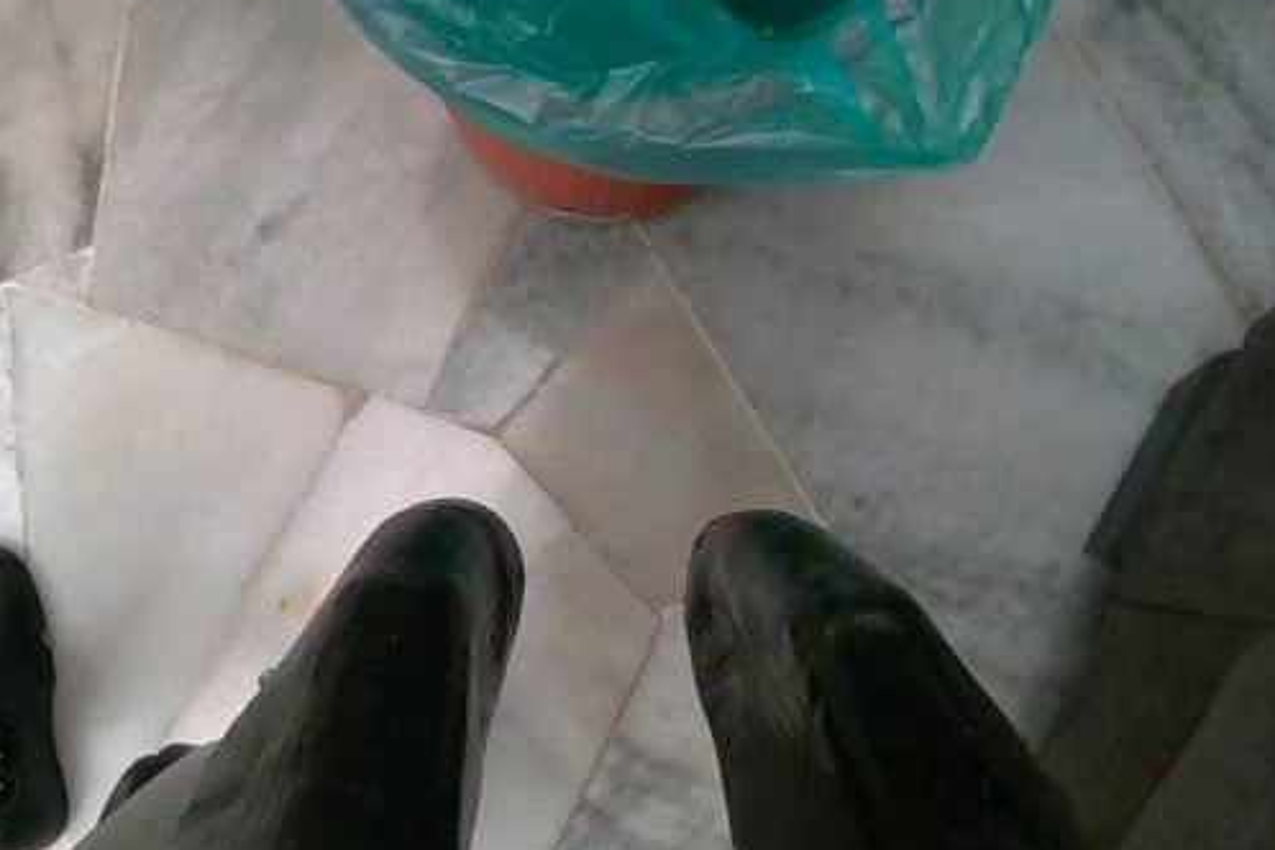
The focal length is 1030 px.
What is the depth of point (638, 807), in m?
0.630
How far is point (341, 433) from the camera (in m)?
0.638
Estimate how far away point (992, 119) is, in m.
0.350
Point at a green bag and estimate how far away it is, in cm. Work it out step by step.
Location: (649, 29)
Endpoints: (367, 30), (1038, 30)
Size in pixels = 1038 - 367 = 671 px
Physical size ~ 22.9 cm
Distance from the camera = focal length * physical size / size in pixels = 1030 * 22.9 / 671 = 35.2 cm
